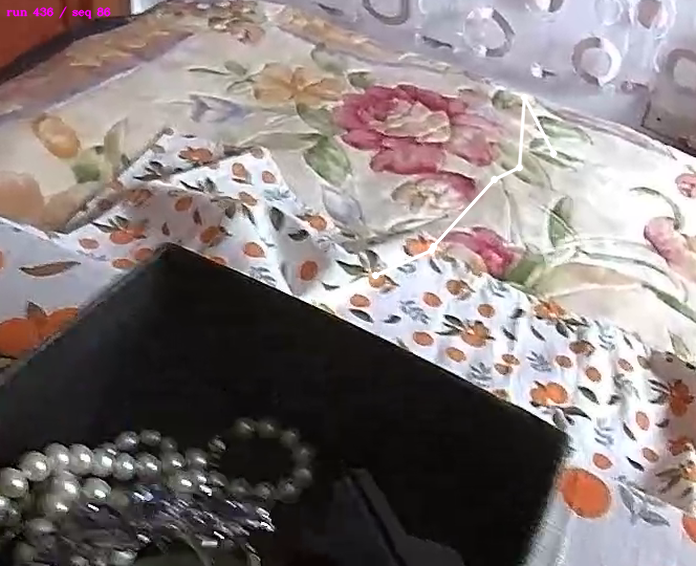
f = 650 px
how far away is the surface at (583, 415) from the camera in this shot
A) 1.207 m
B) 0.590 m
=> B
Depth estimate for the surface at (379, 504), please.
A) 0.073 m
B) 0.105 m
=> B
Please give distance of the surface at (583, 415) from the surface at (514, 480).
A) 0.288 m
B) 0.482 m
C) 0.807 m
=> B
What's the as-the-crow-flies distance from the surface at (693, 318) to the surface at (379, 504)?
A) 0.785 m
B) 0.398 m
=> A
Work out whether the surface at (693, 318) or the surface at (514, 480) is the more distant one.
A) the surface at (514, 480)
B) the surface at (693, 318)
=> B
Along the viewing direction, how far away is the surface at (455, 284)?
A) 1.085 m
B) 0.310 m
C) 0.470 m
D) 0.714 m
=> D
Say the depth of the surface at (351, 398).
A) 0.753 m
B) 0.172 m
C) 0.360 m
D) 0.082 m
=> B
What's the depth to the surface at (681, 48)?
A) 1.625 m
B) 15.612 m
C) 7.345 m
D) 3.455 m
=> A
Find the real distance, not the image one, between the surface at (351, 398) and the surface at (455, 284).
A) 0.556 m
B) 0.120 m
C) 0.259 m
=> A
